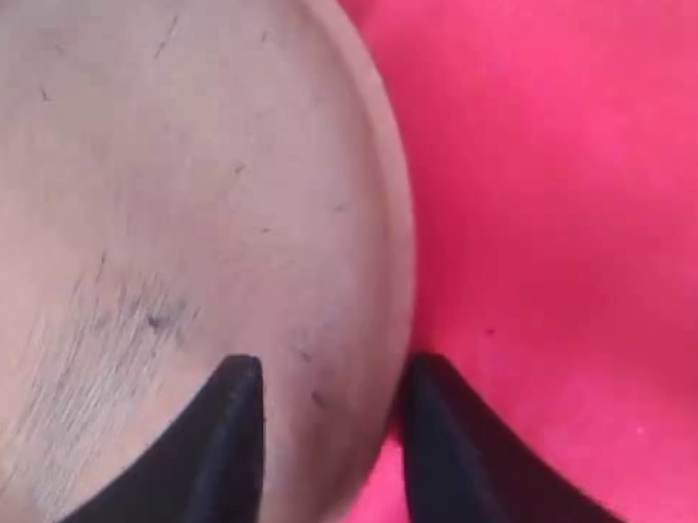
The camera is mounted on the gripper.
Given the wooden plate @ (147, 179) and the spot at pixel (656, 424), the farther one from the lens is the wooden plate @ (147, 179).
Of the spot at pixel (508, 179) and the spot at pixel (213, 208), the one nearer the lens is the spot at pixel (508, 179).
From the viewpoint of this photo, the spot at pixel (57, 512) is 16cm away.
From the lens, the spot at pixel (589, 205) is about 11cm away.
The photo places the spot at pixel (364, 343) at a depth of 12cm.
